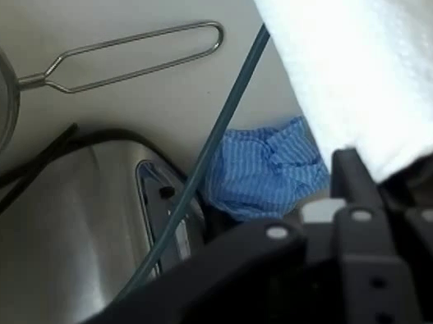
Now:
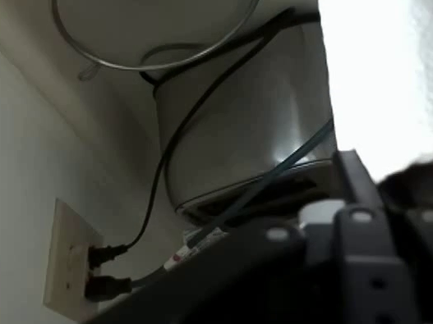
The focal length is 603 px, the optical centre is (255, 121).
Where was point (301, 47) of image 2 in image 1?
[95, 174]
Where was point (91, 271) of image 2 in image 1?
out of view
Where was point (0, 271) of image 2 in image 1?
out of view
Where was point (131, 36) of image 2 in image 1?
out of view
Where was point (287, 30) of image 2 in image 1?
[69, 157]
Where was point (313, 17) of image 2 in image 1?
[108, 135]
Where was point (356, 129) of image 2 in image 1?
moved
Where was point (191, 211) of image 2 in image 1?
out of view
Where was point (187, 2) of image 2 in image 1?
out of view
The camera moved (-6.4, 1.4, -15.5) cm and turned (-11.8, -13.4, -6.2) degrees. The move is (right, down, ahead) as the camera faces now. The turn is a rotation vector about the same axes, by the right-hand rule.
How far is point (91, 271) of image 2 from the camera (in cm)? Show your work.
Same point in image 1: out of view, so can't triangulate
Estimated depth ~ 68.8 cm
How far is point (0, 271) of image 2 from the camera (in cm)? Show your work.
Same point in image 1: out of view, so can't triangulate
Estimated depth ~ 53.2 cm
